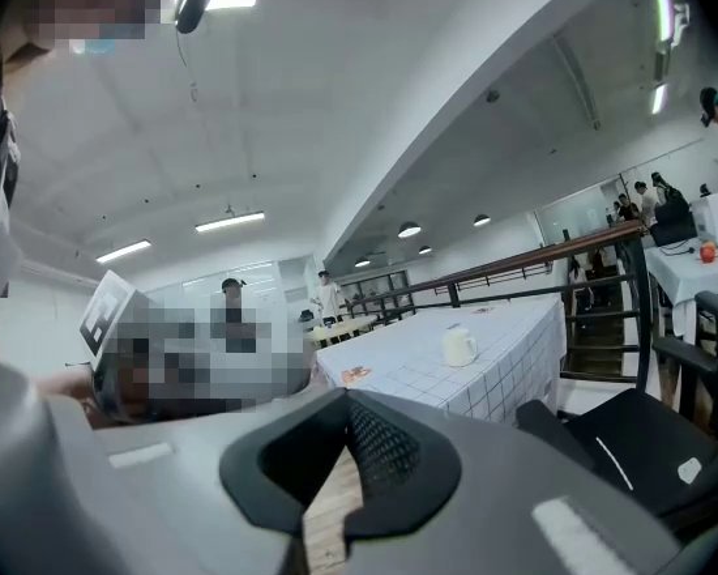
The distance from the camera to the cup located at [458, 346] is 0.51 m.
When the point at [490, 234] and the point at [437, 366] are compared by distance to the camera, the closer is the point at [437, 366].
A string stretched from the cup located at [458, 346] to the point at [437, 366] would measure 0.10 m.
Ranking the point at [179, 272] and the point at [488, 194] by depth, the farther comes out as the point at [488, 194].
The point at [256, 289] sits 3.99 m from the camera.
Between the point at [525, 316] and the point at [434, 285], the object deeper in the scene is the point at [434, 285].
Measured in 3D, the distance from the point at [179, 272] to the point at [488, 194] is 8.24 m.
